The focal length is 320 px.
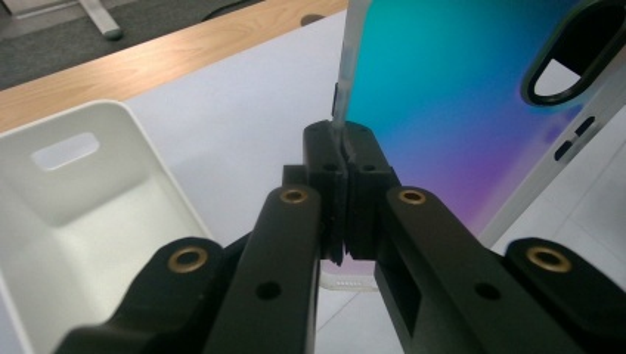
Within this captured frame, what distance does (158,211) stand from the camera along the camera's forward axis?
280 mm

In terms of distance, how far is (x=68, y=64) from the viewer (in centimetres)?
120.6

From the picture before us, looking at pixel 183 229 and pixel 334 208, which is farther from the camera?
pixel 183 229

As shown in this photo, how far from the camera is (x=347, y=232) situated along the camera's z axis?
0.09 m

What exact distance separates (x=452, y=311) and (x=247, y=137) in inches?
12.03

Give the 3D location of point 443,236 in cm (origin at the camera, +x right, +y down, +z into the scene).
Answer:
(2.6, 1.2, 6.4)

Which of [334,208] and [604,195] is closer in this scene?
[334,208]

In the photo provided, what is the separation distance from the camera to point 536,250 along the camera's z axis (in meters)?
0.06

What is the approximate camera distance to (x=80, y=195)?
25.8 cm

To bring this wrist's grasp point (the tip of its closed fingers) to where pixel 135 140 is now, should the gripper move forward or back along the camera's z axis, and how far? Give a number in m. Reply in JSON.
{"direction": "forward", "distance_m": 0.144}

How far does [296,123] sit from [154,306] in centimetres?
31.3

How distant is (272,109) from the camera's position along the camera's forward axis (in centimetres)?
35.9

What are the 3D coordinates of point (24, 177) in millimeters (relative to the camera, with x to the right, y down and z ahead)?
(-199, 0, 219)

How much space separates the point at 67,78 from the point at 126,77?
6.2 cm

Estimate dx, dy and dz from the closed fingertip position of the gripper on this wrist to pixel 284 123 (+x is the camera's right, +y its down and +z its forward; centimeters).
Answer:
(-3.6, -5.5, 24.4)

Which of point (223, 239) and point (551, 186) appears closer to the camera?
point (223, 239)

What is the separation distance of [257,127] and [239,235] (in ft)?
0.40

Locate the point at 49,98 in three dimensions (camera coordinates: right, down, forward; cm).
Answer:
(-28.9, -8.7, 34.8)

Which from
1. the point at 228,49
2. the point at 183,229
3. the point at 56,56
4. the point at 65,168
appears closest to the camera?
the point at 65,168

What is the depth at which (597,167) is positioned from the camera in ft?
1.27

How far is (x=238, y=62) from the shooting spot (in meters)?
0.39

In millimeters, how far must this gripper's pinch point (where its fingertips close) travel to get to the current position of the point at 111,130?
205

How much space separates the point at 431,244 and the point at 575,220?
385mm

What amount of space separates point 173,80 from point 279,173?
0.548ft

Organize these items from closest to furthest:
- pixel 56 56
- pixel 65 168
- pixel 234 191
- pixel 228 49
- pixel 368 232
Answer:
pixel 368 232
pixel 65 168
pixel 234 191
pixel 228 49
pixel 56 56

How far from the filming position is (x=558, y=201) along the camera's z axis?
1.158 ft

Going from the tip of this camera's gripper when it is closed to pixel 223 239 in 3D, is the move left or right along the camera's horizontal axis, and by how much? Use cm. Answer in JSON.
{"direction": "left", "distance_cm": 8.2}
